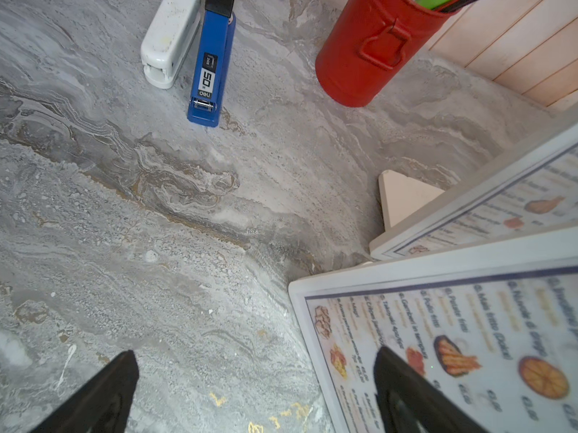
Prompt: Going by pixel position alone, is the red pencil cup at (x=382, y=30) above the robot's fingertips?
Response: Yes.

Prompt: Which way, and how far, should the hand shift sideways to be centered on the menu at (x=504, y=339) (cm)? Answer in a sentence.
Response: In the left-right direction, the menu at (x=504, y=339) is displaced from the claw by 11.5 cm to the right.

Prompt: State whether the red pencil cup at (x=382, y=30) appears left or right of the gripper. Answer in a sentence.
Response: Compared with the jaws, the red pencil cup at (x=382, y=30) is off to the right.

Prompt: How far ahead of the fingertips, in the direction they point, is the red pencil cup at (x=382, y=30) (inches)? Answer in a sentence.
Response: Looking down the gripper's axis, the fingertips are behind the red pencil cup at (x=382, y=30) by 8.3 in.

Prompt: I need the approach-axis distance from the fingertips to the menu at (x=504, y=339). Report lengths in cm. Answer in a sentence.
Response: The remaining forward travel before the fingers are even with the menu at (x=504, y=339) is 1.4 cm.

